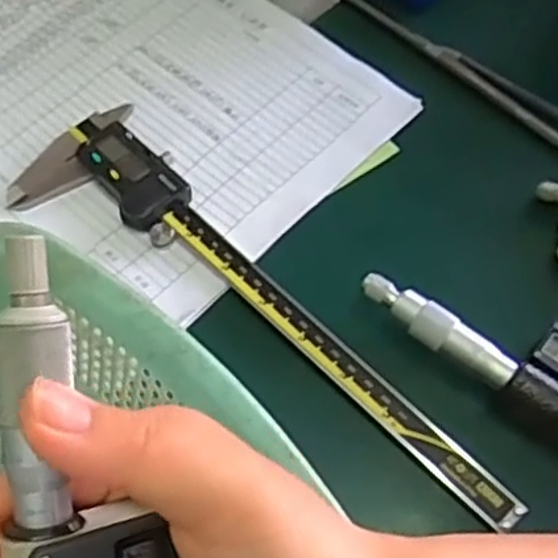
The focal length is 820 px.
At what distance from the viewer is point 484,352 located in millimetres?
361

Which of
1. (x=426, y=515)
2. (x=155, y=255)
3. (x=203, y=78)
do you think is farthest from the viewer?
(x=203, y=78)

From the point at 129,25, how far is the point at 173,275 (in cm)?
16.4

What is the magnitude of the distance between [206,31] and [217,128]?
0.07 meters

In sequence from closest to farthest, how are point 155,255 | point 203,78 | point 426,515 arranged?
1. point 426,515
2. point 155,255
3. point 203,78

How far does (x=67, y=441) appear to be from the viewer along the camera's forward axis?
17.4cm

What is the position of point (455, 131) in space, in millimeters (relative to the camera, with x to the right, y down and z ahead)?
(92, -77, 443)

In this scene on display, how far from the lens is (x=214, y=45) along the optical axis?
461 millimetres

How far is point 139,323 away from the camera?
0.934 ft

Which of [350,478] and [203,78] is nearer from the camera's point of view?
[350,478]

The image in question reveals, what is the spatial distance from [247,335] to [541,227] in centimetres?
15.6

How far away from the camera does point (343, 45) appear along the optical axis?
46.5 cm

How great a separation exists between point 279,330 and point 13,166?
0.16 m

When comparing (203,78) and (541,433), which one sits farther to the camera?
(203,78)

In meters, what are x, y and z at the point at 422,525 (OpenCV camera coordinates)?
(0.061, 0.106, 0.350)

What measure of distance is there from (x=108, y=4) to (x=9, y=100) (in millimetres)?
85

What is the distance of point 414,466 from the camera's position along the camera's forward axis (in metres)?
0.35

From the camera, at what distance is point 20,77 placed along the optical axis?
1.458 ft

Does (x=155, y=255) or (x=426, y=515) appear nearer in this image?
(x=426, y=515)

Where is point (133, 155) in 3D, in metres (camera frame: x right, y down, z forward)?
(-0.073, -0.061, 0.407)

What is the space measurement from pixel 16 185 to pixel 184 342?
6.79 inches

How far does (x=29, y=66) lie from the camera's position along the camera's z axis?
44.8 centimetres

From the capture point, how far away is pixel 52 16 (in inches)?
18.36
